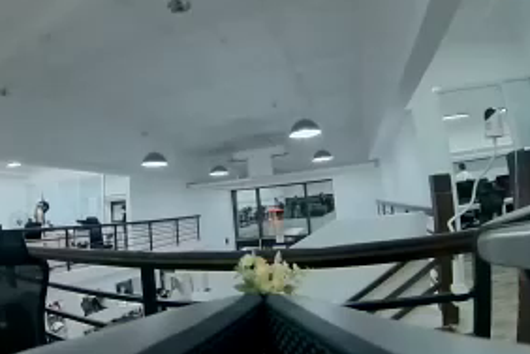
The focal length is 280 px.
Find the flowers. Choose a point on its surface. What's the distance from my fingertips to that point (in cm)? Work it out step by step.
Where the fingertips would meet: at (274, 288), depth ≈ 11.0 cm
Flowers: at (265, 275), depth ≈ 71.4 cm
Forward = object depth - fingertip depth = 71.4 - 11.0 = 60.4 cm
Right of the fingertips ≈ 2.0 cm
Down from the fingertips ≈ 25.8 cm
Total distance = sqrt(forward^2 + right^2 + down^2) = sqrt(60.4^2 + 2.0^2 + 25.8^2) = 65.7 cm
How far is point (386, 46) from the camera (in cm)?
245.6
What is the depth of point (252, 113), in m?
5.33
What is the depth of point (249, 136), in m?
5.70
